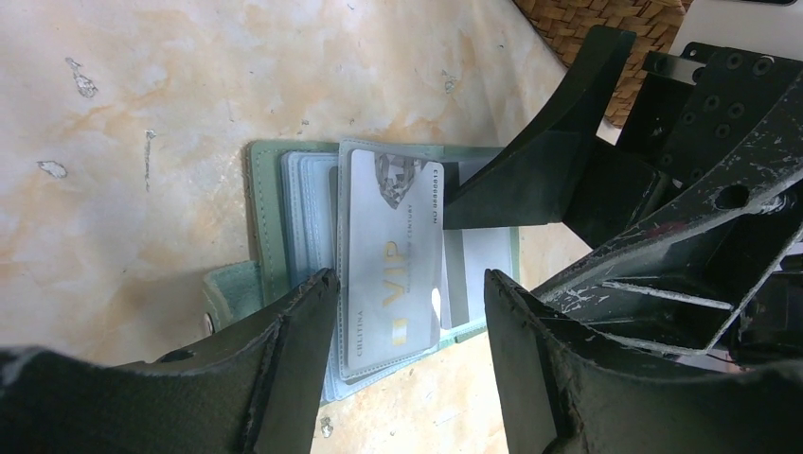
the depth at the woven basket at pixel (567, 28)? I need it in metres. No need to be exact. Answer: 0.26 m.
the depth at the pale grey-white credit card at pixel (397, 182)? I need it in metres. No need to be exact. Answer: 0.17 m.
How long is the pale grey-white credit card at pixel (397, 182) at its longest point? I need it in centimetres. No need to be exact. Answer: 9 cm.
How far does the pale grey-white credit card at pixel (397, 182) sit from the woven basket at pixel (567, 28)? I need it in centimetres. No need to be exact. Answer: 18 cm.
